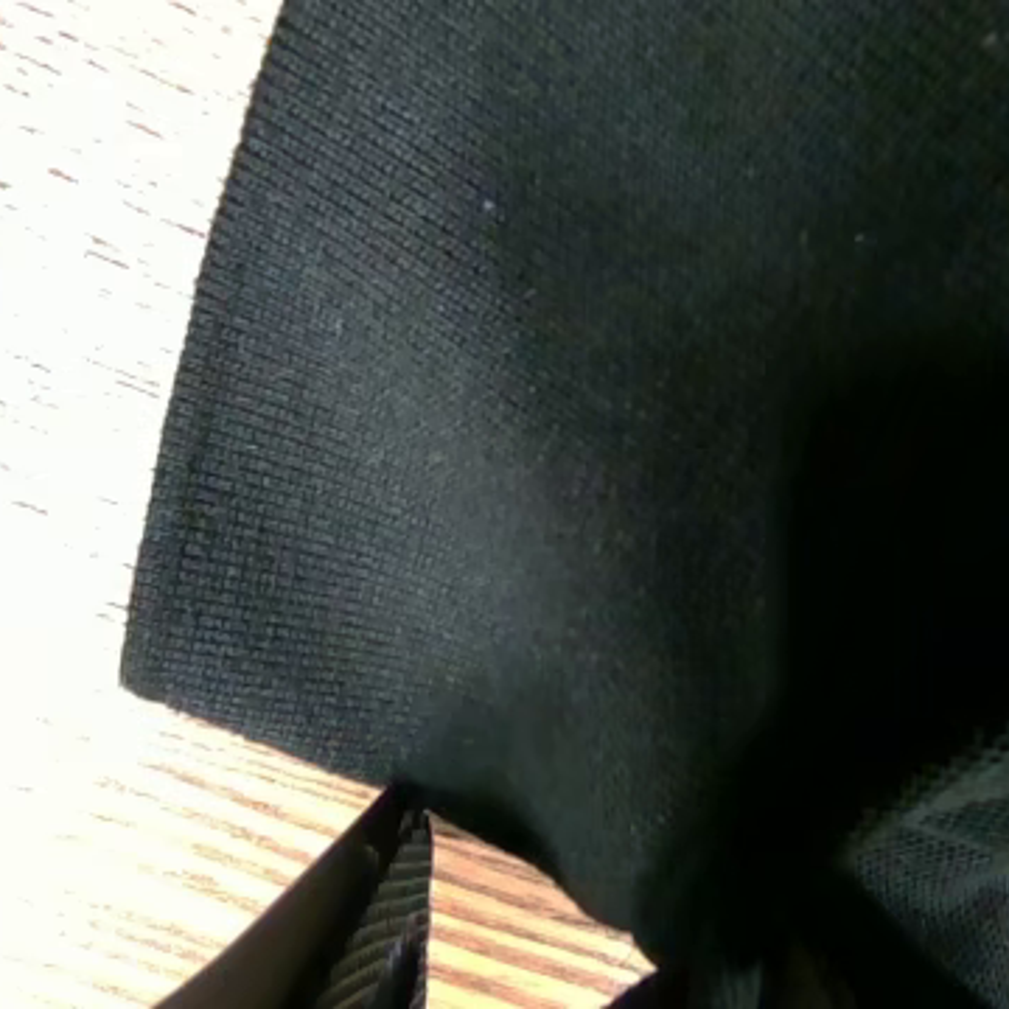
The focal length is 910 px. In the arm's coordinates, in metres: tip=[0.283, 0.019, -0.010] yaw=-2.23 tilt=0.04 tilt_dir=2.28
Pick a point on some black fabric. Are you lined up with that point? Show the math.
Black fabric: pixel (819, 503)
Where the gripper would land: (580, 800)
Gap right in the image ≈ 0.022 m
Gap up in the image ≈ 0.035 m
Image right, in the arm's axes = (cos(yaw), sin(yaw)) = (cos(-2.23), sin(-2.23)) = (-0.612, -0.790)
Image up, in the arm's axes = (-sin(yaw), cos(yaw)) = (0.790, -0.612)
Move = gap right * image right + gap up * image up = 0.022 * (-0.612, -0.790) + 0.035 * (0.790, -0.612) = (0.014, -0.039) m
Target = tip + move = (0.283, 0.019) + (0.014, -0.039) = (0.297, -0.020) m
Length of the move = sqrt(0.014^2 + (-0.039)^2) = 0.041 m
Lined up (within 0.02 m)? 0.041 >= 0.02, so no
